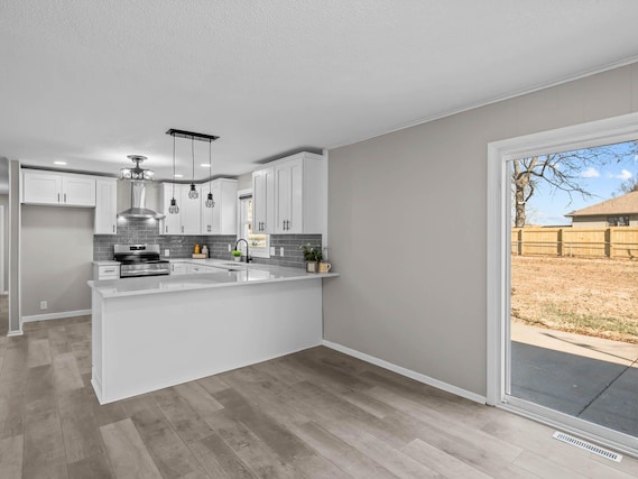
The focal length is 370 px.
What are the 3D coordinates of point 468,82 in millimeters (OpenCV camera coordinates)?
(1037, -1093, 2595)

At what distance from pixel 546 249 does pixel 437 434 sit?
5.18ft

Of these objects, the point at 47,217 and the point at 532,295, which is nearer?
the point at 532,295

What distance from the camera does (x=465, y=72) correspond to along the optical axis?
8.00 ft

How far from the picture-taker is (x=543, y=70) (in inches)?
94.4

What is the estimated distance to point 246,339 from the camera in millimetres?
3869

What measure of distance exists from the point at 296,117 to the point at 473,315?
7.50 feet

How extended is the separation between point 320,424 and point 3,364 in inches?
139

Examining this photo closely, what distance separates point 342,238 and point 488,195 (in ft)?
5.87

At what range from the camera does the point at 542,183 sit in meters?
2.85

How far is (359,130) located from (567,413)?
2936mm

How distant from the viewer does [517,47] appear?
2125mm

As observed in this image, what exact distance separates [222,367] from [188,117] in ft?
7.91

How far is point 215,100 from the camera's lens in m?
2.90

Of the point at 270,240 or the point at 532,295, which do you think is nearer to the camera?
the point at 532,295

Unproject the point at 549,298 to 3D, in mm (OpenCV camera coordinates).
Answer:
(1757, 452, 2845)

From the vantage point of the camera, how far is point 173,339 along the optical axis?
3.38m

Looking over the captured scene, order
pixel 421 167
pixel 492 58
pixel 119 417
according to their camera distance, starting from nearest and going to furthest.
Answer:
pixel 492 58 < pixel 119 417 < pixel 421 167

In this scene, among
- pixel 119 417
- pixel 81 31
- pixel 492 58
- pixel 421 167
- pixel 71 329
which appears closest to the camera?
pixel 81 31

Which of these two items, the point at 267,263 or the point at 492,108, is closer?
the point at 492,108

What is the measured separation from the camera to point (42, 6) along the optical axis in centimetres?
169

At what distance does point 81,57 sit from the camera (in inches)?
85.4

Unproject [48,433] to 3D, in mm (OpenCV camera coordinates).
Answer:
(-1858, 1333, 2521)
